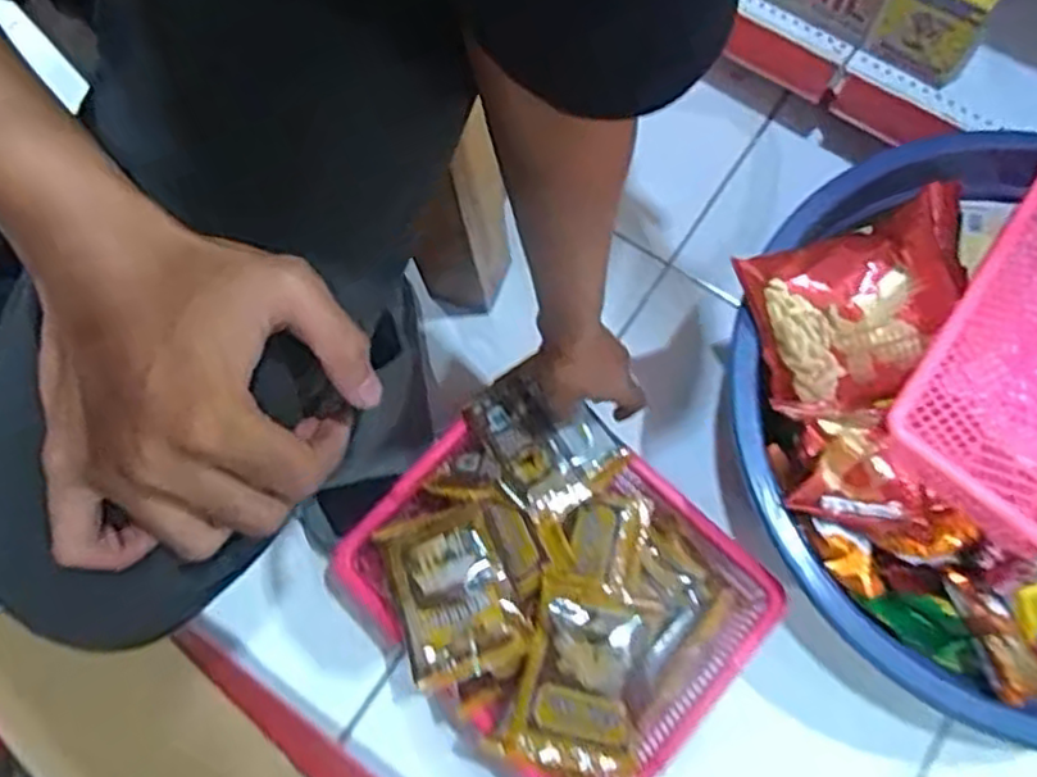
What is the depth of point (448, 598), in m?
0.64
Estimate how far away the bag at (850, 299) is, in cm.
61.4
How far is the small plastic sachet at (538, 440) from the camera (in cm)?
69.0
